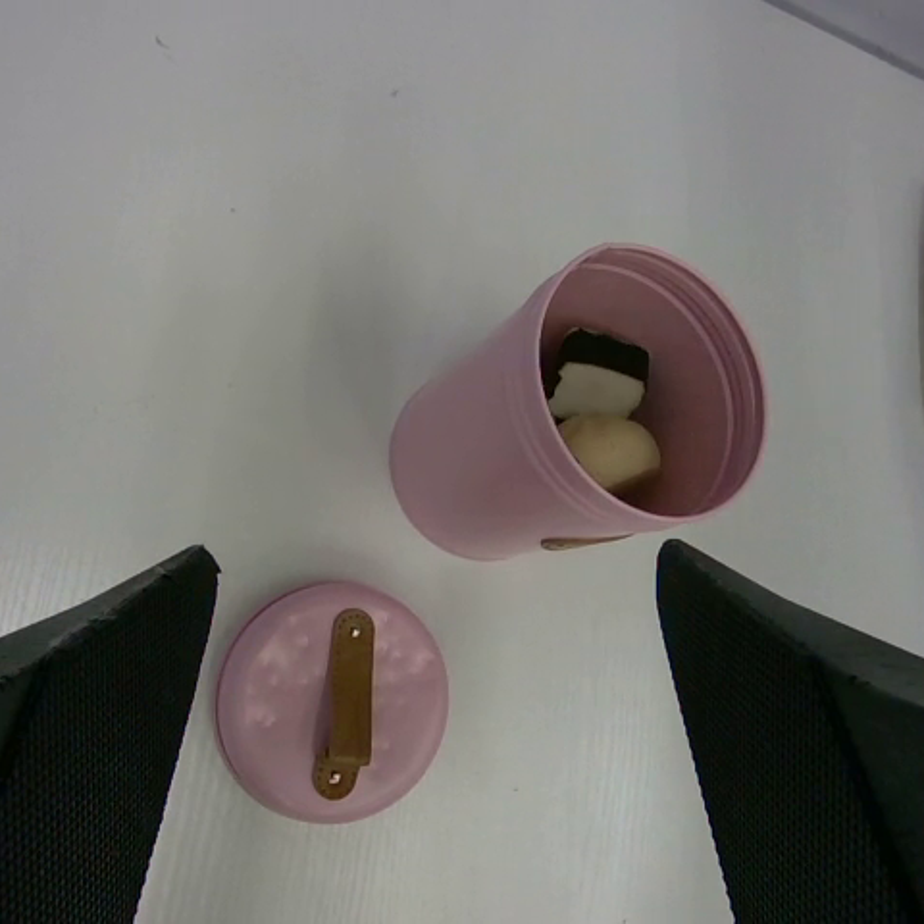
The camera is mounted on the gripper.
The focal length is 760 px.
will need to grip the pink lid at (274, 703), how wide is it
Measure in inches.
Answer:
4.2in or so.
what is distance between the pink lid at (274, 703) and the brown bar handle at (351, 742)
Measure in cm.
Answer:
I'd say 3.7cm.
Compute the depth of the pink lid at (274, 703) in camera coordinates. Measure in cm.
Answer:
Roughly 32.7cm.
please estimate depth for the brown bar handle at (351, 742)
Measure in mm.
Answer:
Around 323mm.
